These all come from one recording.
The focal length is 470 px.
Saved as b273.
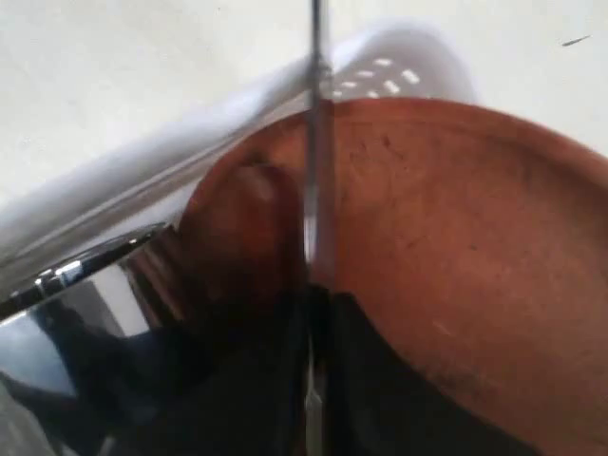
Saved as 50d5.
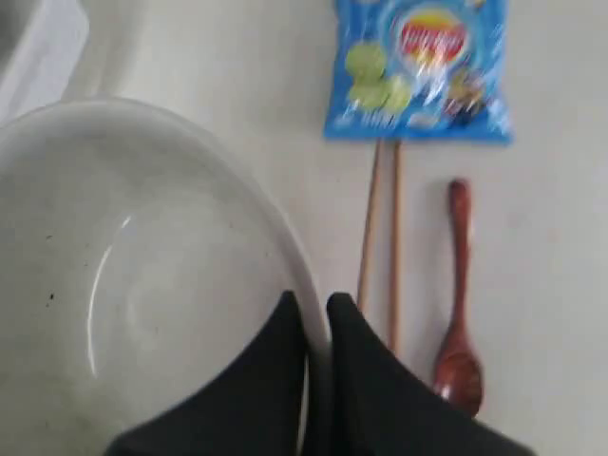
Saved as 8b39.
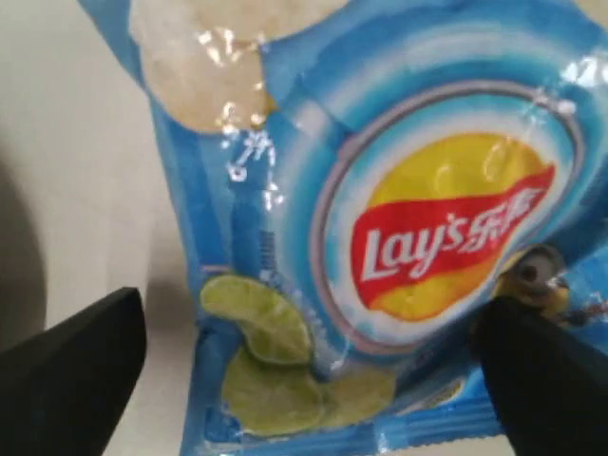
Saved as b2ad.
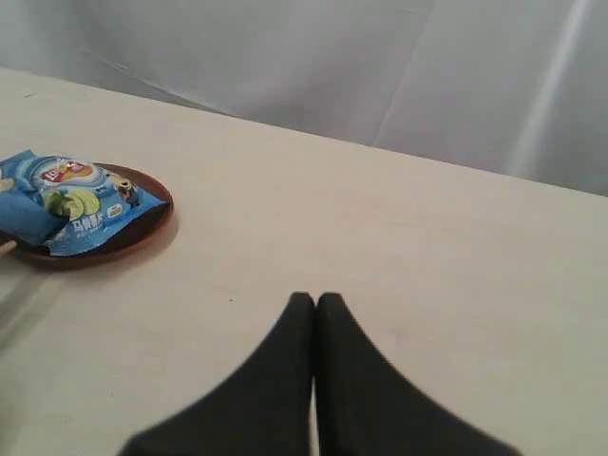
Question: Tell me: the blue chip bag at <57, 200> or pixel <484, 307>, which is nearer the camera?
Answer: the blue chip bag at <57, 200>

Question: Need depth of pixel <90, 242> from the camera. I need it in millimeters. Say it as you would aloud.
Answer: three hundred fifty-two millimetres

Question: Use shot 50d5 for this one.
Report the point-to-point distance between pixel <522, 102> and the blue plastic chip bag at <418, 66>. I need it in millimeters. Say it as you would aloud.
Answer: ninety-five millimetres

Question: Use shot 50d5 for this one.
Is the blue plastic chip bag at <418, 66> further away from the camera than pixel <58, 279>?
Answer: yes

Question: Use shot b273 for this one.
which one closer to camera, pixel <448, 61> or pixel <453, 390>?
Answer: pixel <453, 390>

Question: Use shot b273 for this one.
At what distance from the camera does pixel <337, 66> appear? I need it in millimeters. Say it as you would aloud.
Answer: two hundred one millimetres

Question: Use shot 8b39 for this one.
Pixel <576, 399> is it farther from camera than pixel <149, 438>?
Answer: no

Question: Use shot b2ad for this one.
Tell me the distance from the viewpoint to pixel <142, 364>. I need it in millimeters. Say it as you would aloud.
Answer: three hundred fifteen millimetres

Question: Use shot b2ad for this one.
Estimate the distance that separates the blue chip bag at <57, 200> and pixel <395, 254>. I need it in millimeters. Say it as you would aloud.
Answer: three hundred eight millimetres

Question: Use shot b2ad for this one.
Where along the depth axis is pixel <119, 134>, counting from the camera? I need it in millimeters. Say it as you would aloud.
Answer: five hundred seventy-six millimetres

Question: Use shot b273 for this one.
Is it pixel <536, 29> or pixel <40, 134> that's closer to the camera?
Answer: pixel <40, 134>

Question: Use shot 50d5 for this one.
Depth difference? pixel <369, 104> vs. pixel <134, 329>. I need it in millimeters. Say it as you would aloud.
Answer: one hundred thirty-two millimetres

